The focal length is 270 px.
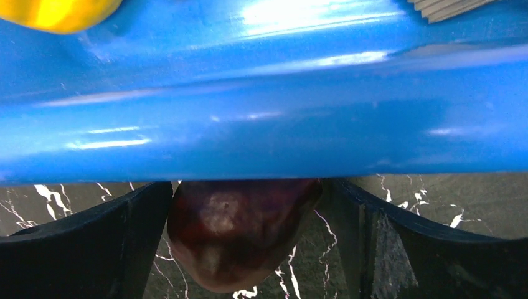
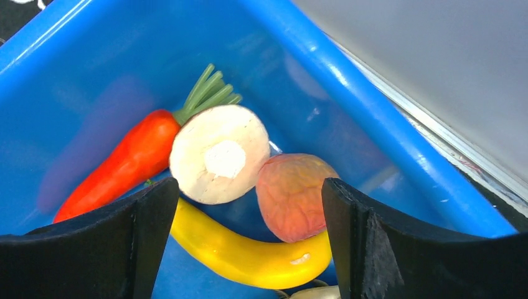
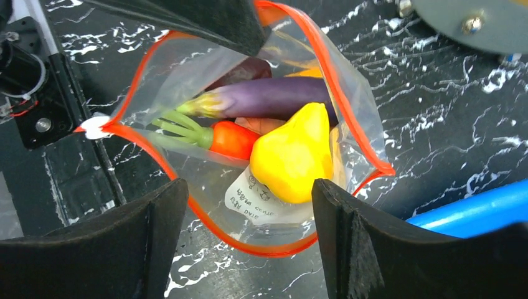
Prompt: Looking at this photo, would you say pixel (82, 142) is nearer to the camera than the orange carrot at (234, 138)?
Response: no

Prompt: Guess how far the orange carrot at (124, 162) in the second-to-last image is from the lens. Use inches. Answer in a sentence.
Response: The camera is 8.0 inches from the orange carrot at (124, 162) in the second-to-last image.

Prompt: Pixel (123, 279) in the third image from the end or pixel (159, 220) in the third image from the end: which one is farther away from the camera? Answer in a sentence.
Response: My answer is pixel (159, 220) in the third image from the end.

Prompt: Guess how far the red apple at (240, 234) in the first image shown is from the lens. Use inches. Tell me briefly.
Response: 4.6 inches from the camera.

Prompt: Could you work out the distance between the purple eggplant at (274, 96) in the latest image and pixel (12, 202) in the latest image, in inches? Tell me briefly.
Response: About 14.4 inches, straight-line.

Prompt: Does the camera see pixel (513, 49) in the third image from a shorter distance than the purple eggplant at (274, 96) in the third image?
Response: no

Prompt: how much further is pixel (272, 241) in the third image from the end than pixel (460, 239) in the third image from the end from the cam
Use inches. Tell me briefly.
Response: 2.5 inches.

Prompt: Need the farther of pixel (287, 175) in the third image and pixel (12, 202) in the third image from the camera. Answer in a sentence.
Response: The farther one is pixel (12, 202) in the third image.

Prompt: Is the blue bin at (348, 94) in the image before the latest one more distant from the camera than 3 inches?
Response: yes

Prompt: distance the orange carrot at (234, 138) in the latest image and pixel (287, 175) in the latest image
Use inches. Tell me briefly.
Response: roughly 2.7 inches

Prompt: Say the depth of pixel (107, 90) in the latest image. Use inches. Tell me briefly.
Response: Approximately 14.8 inches.

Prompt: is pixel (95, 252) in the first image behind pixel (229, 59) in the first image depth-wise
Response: no

